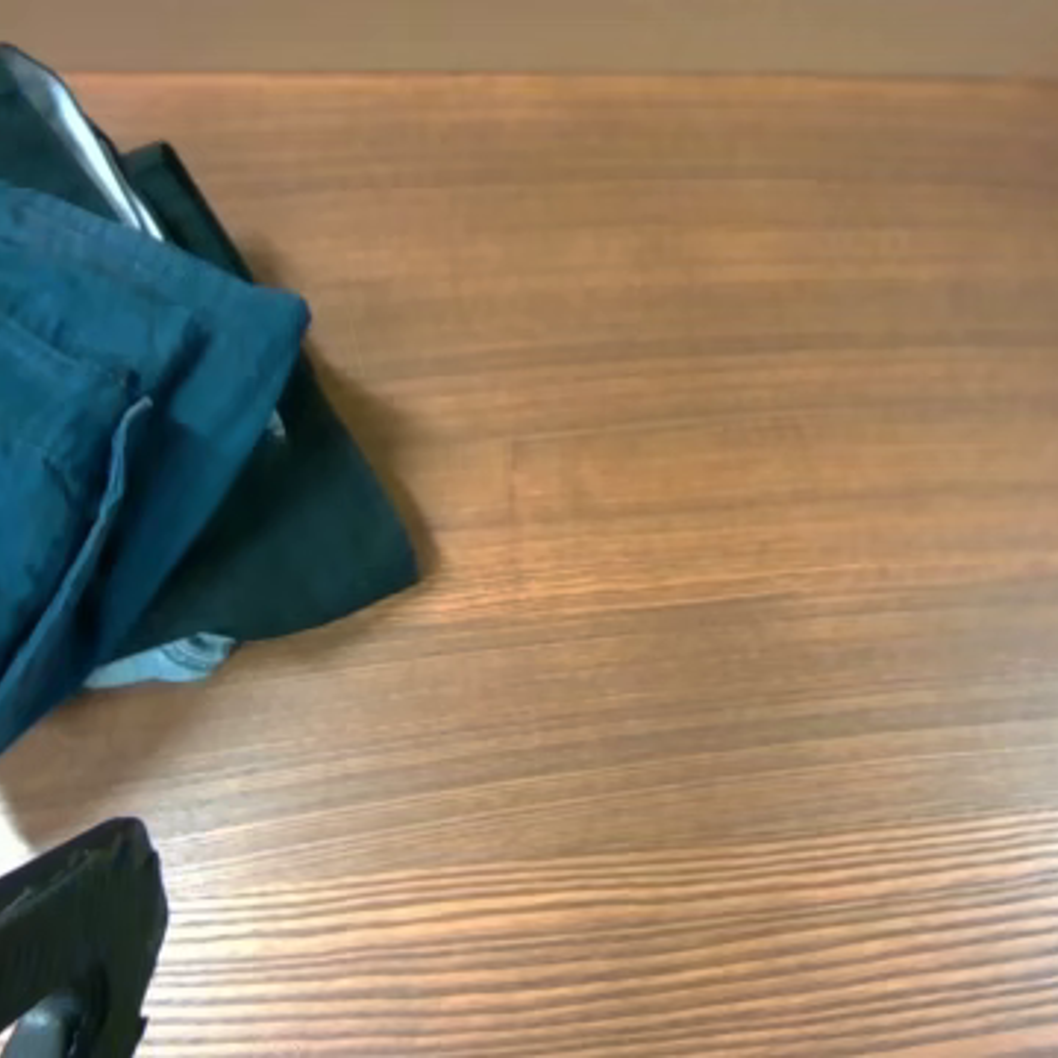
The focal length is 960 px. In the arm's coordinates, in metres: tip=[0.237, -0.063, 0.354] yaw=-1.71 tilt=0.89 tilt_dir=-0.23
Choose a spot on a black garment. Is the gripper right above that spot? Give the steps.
Black garment: at (298, 553)
Where the gripper would land: (535, 939)
Offset right in the image ≈ -0.119 m
Offset up in the image ≈ 0.161 m
Image right, in the arm's axes = (cos(yaw), sin(yaw)) = (cos(-1.71), sin(-1.71)) = (-0.139, -0.990)
Image up, in the arm's axes = (-sin(yaw), cos(yaw)) = (0.990, -0.139)
Move = offset right × image right + offset up × image up = -0.119 × (-0.139, -0.990) + 0.161 × (0.990, -0.139) = (0.176, 0.095) m
Target = tip + move = (0.237, -0.063) + (0.176, 0.095) = (0.413, 0.032) m
Distance to move = √(0.176² + 0.095²) = 0.200 m
Lined up (within 0.02 m)? 0.200 ≥ 0.02, so no
